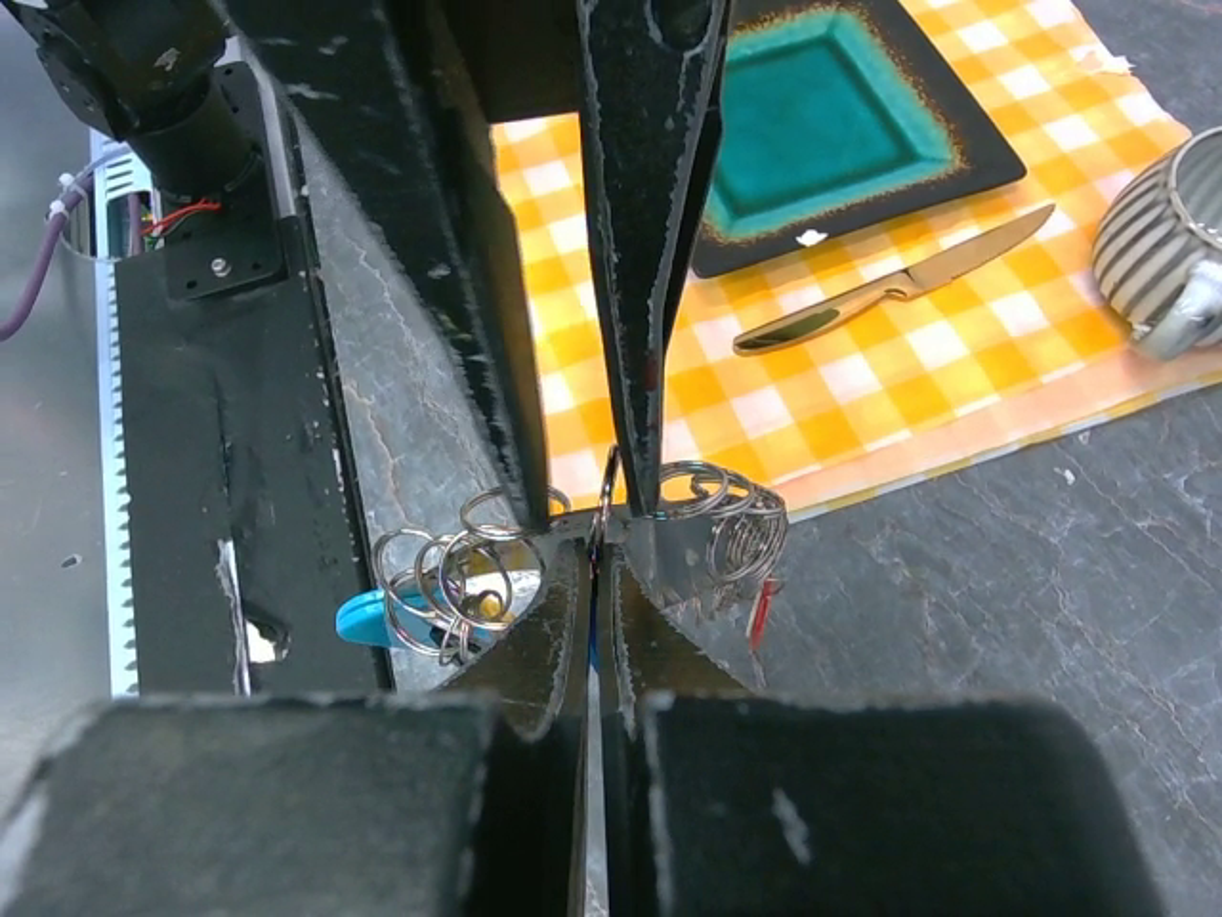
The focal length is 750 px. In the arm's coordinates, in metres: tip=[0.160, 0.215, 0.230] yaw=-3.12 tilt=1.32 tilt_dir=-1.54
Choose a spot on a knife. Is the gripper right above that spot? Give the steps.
Knife: at (940, 268)
Where the gripper would land: (622, 709)
Error right in the picture ≈ 0.185 m
Error up in the picture ≈ 0.236 m
Picture right, in the arm's axes = (cos(yaw), sin(yaw)) = (cos(-3.12), sin(-3.12)) = (-1.000, -0.022)
Picture up, in the arm's axes = (-sin(yaw), cos(yaw)) = (0.022, -1.000)
Move = error right × picture right + error up × picture up = 0.185 × (-1.000, -0.022) + 0.236 × (0.022, -1.000) = (-0.180, -0.240) m
Target = tip + move = (0.160, 0.215) + (-0.180, -0.240) = (-0.020, -0.025) m
Length of the move = √((-0.180)² + (-0.240)²) = 0.300 m
Lined up (within 0.02 m)? 0.300 ≥ 0.02, so no
